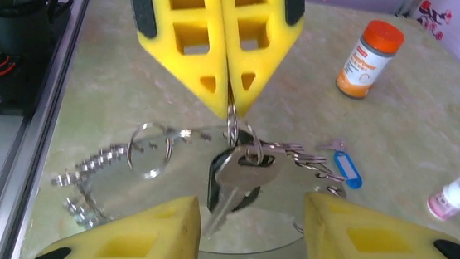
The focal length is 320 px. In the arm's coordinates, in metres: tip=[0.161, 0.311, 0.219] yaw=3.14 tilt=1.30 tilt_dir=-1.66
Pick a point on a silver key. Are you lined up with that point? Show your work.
Silver key: at (257, 174)
Where the gripper would land if lowered straight down: below the image
Offset right in the image ≈ 0.005 m
Offset up in the image ≈ 0.018 m
Image right, in the arm's axes = (cos(yaw), sin(yaw)) = (cos(3.14), sin(3.14)) = (-1.000, 0.002)
Image up, in the arm's axes = (-sin(yaw), cos(yaw)) = (-0.002, -1.000)
Move = offset right × image right + offset up × image up = 0.005 × (-1.000, 0.002) + 0.018 × (-0.002, -1.000) = (-0.005, -0.018) m
Target = tip + move = (0.161, 0.311) + (-0.005, -0.018) = (0.156, 0.293) m
Length of the move = √((-0.005)² + (-0.018)²) = 0.019 m
Lined up (within 0.02 m)? 0.019 < 0.02, so yes
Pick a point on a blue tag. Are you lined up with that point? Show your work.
Blue tag: at (349, 171)
Where the gripper would land if lowered straight down: below the image
Offset right in the image ≈ 0.179 m
Offset up in the image ≈ 0.170 m
Image right, in the arm's axes = (cos(yaw), sin(yaw)) = (cos(3.14), sin(3.14)) = (-1.000, 0.002)
Image up, in the arm's axes = (-sin(yaw), cos(yaw)) = (-0.002, -1.000)
Move = offset right × image right + offset up × image up = 0.179 × (-1.000, 0.002) + 0.170 × (-0.002, -1.000) = (-0.179, -0.170) m
Target = tip + move = (0.161, 0.311) + (-0.179, -0.170) = (-0.018, 0.141) m
Length of the move = √((-0.179)² + (-0.170)²) = 0.247 m
Lined up (within 0.02 m)? 0.247 ≥ 0.02, so no
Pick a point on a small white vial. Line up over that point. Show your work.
Small white vial: at (452, 197)
Where the gripper would land if lowered straight down: below the image
Offset right in the image ≈ 0.276 m
Offset up in the image ≈ 0.132 m
Image right, in the arm's axes = (cos(yaw), sin(yaw)) = (cos(3.14), sin(3.14)) = (-1.000, 0.002)
Image up, in the arm's axes = (-sin(yaw), cos(yaw)) = (-0.002, -1.000)
Move = offset right × image right + offset up × image up = 0.276 × (-1.000, 0.002) + 0.132 × (-0.002, -1.000) = (-0.276, -0.131) m
Target = tip + move = (0.161, 0.311) + (-0.276, -0.131) = (-0.115, 0.180) m
Length of the move = √((-0.276)² + (-0.131)²) = 0.306 m
Lined up already (within 0.02 m)? 0.306 ≥ 0.02, so no
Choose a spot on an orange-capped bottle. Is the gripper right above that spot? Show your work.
Orange-capped bottle: at (368, 57)
Where the gripper would land if lowered straight down: below the image
Offset right in the image ≈ 0.206 m
Offset up in the image ≈ 0.304 m
Image right, in the arm's axes = (cos(yaw), sin(yaw)) = (cos(3.14), sin(3.14)) = (-1.000, 0.002)
Image up, in the arm's axes = (-sin(yaw), cos(yaw)) = (-0.002, -1.000)
Move = offset right × image right + offset up × image up = 0.206 × (-1.000, 0.002) + 0.304 × (-0.002, -1.000) = (-0.207, -0.304) m
Target = tip + move = (0.161, 0.311) + (-0.207, -0.304) = (-0.046, 0.007) m
Length of the move = √((-0.207)² + (-0.304)²) = 0.368 m
Lined up (within 0.02 m)? 0.368 ≥ 0.02, so no
